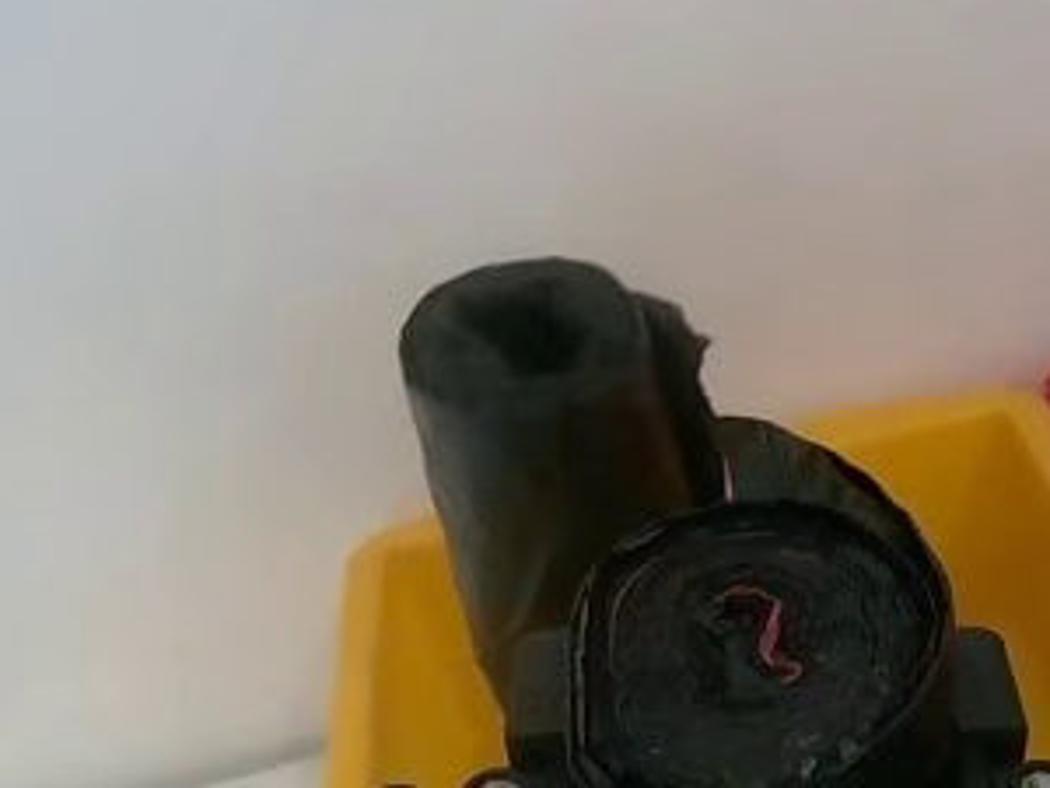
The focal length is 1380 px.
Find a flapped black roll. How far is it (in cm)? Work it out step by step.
Position in the image: (761, 649)
Edge pixels: (573, 706), (947, 693)
Span in pixels = √((947 - 573)² + (706 - 693)²) = 374 px
True span ≈ 4.5 cm
Distance from the camera = focal length × true span / span in pixels = 1380 × 4.5 / 374 = 16.6 cm
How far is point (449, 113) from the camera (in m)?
0.300
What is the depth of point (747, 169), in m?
0.323
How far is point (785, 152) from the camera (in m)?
0.323
